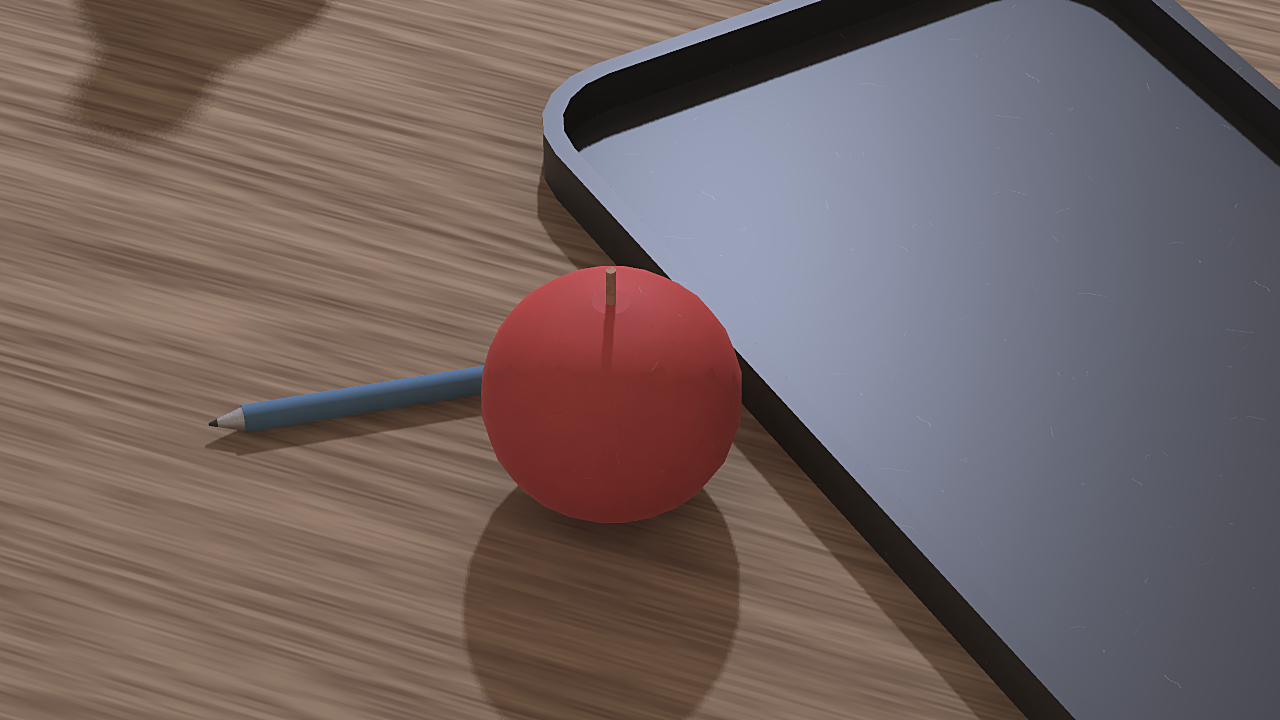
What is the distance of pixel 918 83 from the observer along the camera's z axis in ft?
3.647

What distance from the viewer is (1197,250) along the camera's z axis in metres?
1.053

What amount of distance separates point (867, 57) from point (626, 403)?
0.730 feet

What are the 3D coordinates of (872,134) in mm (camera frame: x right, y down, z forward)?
(66, -64, 1093)

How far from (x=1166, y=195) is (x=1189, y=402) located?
0.087 meters

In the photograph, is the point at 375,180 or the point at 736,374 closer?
the point at 736,374

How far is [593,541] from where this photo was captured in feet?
3.183

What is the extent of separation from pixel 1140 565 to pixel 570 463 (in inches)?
5.73

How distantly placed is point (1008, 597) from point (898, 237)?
0.143m

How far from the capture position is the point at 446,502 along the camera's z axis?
3.219ft

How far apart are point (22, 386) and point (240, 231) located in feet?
0.275

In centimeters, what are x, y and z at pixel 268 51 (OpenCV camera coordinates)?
(-10.9, -9.1, 112.9)

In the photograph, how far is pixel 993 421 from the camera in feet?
3.281

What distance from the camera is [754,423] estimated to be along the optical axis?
100.4 cm

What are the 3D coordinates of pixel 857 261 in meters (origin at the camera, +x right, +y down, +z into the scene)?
(0.059, -0.027, 1.050)

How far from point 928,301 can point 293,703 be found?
0.717ft

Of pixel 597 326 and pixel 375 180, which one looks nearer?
pixel 597 326

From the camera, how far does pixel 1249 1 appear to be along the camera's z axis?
1147 mm

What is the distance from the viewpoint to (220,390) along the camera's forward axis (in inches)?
39.93

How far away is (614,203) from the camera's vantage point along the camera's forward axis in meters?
1.048
